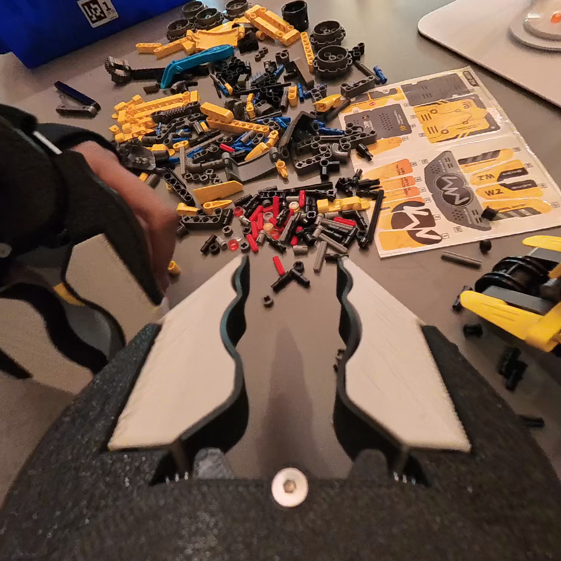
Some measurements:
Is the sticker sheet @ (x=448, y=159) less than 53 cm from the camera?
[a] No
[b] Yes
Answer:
[b]
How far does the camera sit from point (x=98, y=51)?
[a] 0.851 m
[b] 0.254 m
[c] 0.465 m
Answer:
[c]
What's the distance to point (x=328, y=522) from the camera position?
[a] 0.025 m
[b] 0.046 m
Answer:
[b]
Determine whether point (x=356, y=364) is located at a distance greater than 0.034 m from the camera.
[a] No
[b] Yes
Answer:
[b]
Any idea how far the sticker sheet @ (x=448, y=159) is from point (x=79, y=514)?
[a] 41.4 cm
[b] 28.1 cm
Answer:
[b]
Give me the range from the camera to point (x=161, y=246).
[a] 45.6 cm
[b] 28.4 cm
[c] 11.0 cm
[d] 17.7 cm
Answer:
[d]
